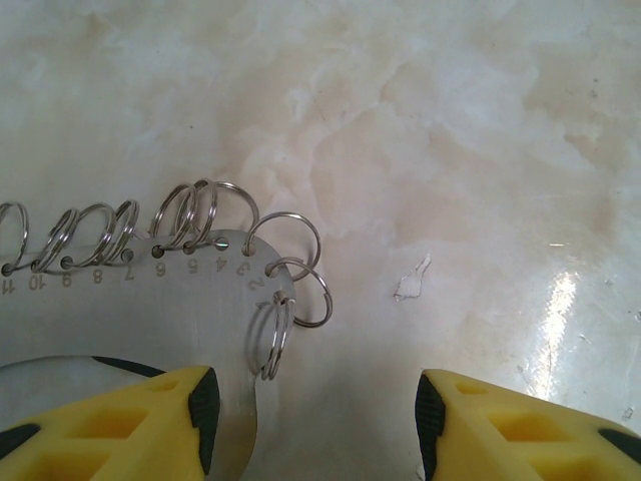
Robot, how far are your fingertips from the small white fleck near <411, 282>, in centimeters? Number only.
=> 4.7
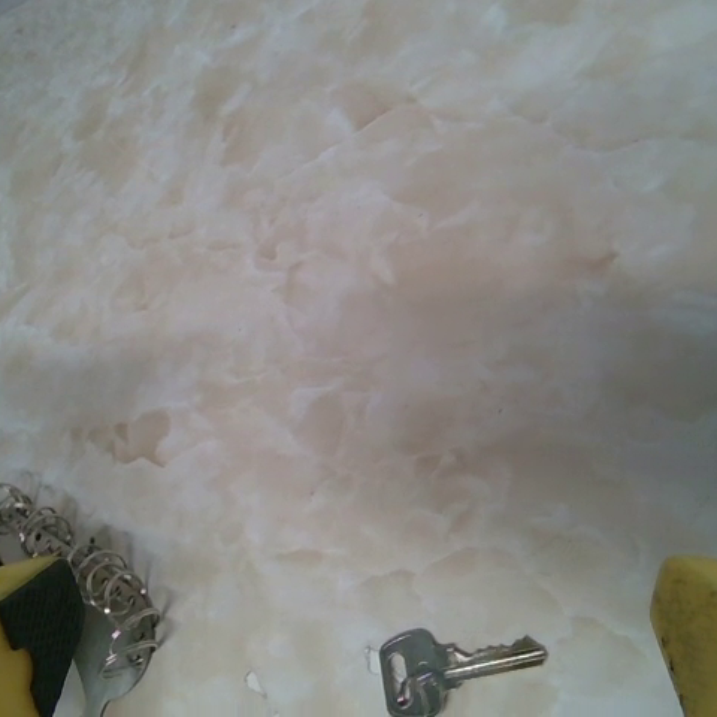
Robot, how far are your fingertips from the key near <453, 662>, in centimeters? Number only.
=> 10.8
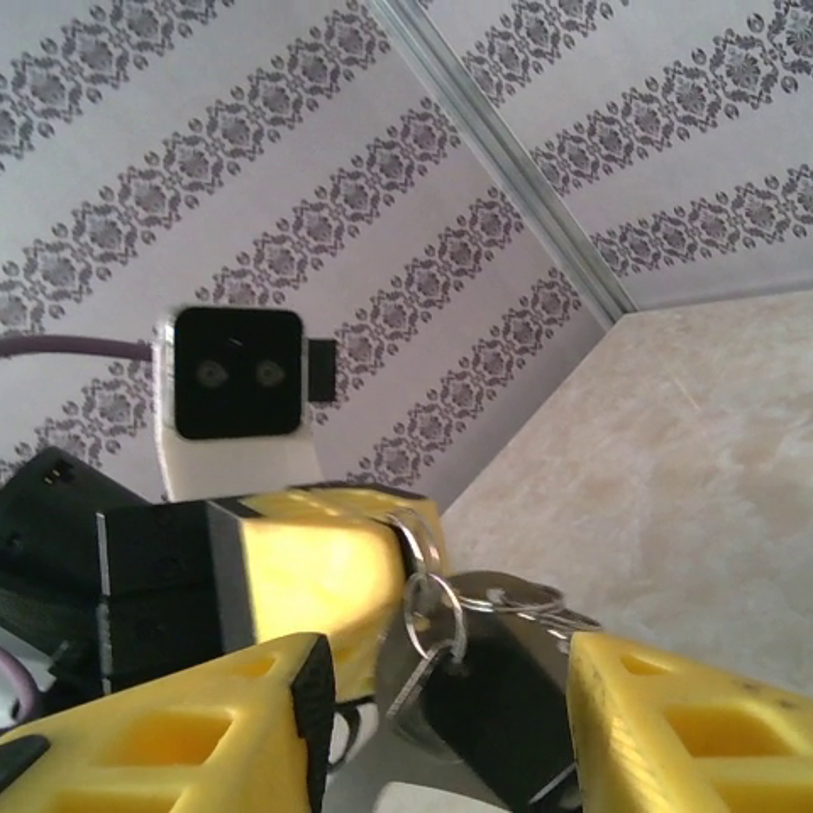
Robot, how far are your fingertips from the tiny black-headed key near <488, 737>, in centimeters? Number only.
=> 3.4
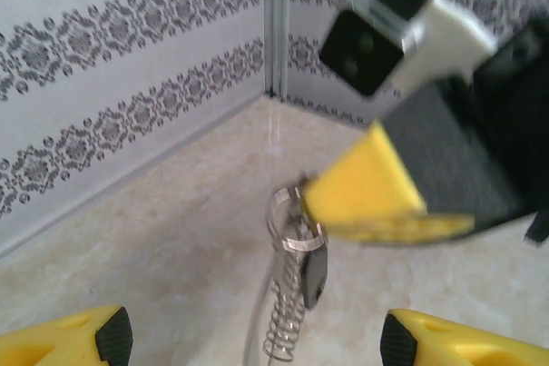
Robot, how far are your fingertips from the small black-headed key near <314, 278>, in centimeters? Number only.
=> 7.1
